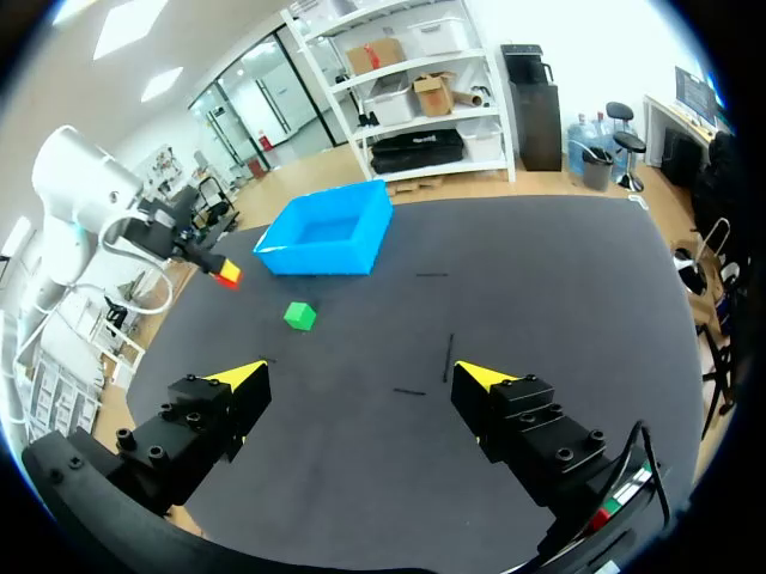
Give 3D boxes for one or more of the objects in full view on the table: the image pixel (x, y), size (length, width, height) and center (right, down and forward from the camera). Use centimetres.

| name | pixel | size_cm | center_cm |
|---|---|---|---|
| green cube | [301, 316] | [3.7, 3.5, 2.9] | [-11.7, 4.7, 36.0] |

